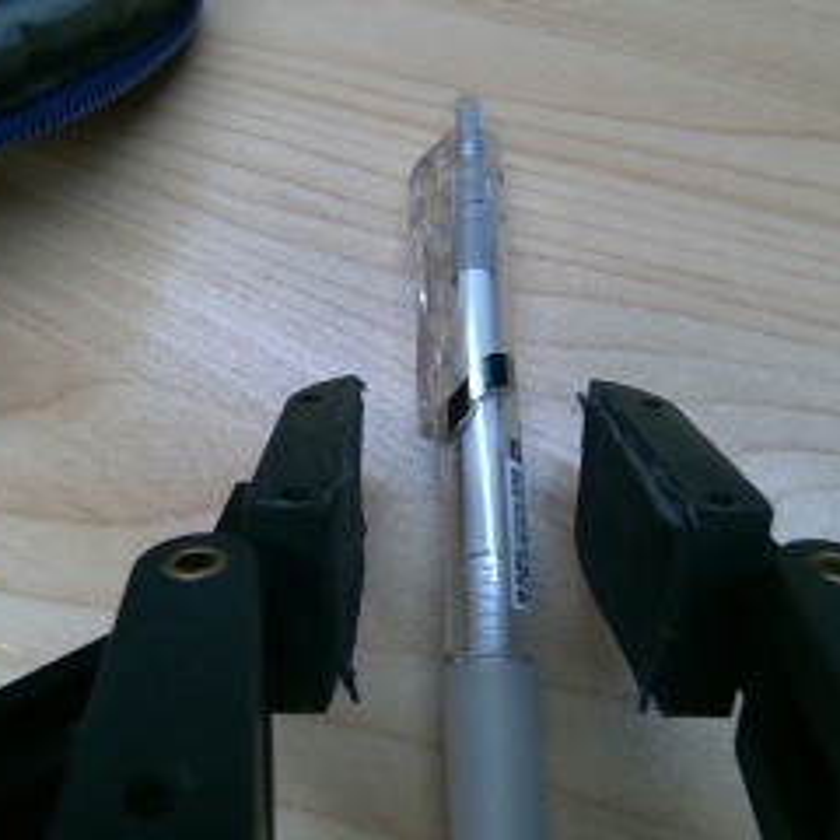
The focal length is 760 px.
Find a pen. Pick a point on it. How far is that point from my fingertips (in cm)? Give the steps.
Where the fingertips would meet: at (472, 464), depth ≈ 11.2 cm
Pen: at (467, 362), depth ≈ 11.3 cm
Forward = object depth − fingertip depth = 11.3 − 11.2 = 0.1 cm
Right of the fingertips ≈ -0.1 cm
Down from the fingertips ≈ -1.5 cm
Straight-line distance = √(forward² + right² + down²) = √(0.1² + (-0.1)² + (-1.5)²) = 1.5 cm
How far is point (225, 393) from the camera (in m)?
0.122
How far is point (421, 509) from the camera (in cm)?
11.3
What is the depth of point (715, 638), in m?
0.072
